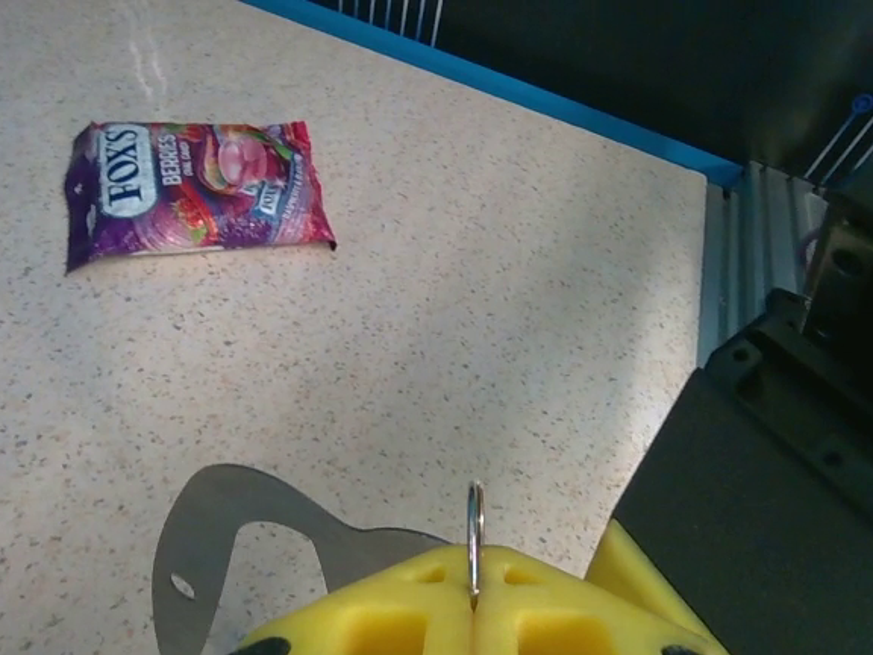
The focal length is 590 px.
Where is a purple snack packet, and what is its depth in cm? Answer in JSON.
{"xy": [152, 188], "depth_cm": 36.9}
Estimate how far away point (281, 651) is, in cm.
6.3
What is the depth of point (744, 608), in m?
0.093
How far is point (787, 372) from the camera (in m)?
0.115
